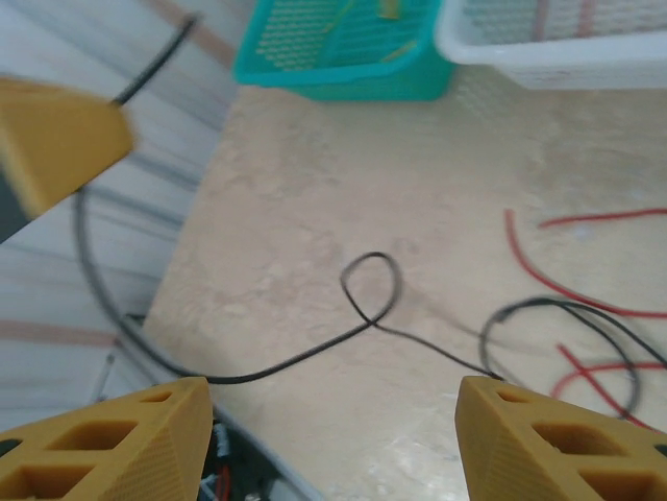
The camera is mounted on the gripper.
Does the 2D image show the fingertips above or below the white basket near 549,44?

Below.

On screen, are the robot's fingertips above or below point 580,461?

Above.

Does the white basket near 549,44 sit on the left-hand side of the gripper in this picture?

No.

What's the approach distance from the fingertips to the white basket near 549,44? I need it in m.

0.220m.

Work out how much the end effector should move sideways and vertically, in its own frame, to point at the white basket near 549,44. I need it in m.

0.135m to the right and 0.072m up.

